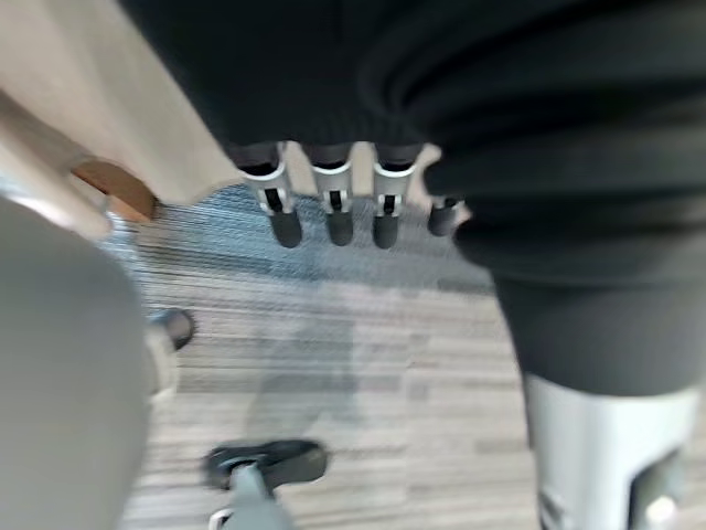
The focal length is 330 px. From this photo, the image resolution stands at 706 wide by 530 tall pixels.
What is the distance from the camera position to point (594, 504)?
6.9 cm

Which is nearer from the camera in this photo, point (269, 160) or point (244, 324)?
point (269, 160)

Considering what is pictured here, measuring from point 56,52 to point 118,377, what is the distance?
0.181 meters

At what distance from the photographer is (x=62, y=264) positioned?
119mm

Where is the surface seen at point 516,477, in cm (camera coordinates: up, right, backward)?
(-37.4, 28.6, -62.3)

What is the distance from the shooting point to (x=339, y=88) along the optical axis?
6.7 centimetres

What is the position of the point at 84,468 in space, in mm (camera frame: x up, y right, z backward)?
(-64, -93, -111)

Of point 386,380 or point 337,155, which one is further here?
point 386,380

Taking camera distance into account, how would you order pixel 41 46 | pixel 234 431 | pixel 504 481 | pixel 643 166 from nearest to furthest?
pixel 643 166
pixel 41 46
pixel 234 431
pixel 504 481

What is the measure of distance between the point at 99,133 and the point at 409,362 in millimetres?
507

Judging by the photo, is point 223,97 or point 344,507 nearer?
point 223,97

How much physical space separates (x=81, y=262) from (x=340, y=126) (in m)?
0.116

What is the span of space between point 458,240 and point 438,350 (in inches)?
21.78

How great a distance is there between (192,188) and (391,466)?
530 mm

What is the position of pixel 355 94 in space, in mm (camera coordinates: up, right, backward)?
(37, -1, -68)

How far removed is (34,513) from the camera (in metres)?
0.097

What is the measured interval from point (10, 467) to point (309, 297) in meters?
0.479

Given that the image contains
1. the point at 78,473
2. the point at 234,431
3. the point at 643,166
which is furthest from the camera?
the point at 234,431

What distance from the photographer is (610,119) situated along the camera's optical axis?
0.149 feet

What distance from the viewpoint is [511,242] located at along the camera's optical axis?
0.060 m

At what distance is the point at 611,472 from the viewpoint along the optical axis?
65 mm

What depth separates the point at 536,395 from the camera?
0.234 ft

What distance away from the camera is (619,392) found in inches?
2.35
